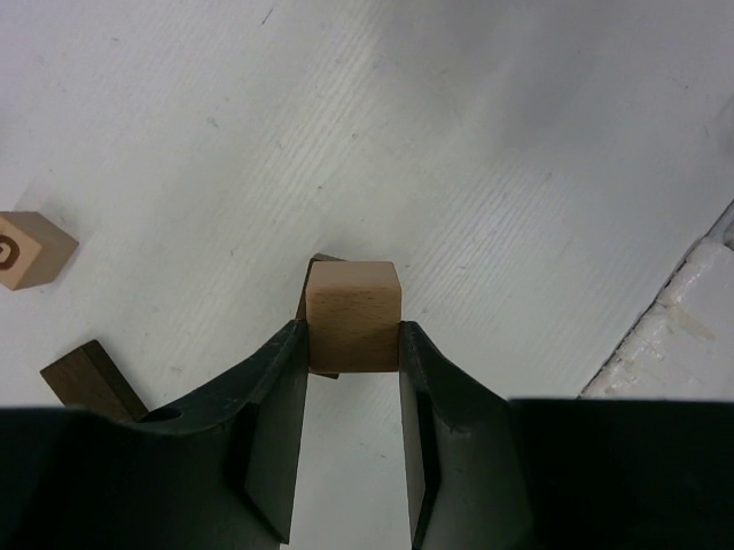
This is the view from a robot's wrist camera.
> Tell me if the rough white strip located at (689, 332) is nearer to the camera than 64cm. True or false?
True.
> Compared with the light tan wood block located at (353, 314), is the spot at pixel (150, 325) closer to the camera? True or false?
False.
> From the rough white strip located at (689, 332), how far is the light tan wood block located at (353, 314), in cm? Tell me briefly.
Around 23.6cm.
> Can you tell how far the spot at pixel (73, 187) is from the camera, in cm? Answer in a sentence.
The camera is 24.8cm from the spot at pixel (73, 187).
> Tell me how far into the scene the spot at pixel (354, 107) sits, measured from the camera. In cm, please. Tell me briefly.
Estimated at 25.1cm.
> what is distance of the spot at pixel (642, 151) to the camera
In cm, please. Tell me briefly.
Maybe 25.6cm.
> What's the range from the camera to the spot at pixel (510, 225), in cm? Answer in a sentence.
It's roughly 26.0cm from the lens.
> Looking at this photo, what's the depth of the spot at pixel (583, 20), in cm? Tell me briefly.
Close to 25.1cm.
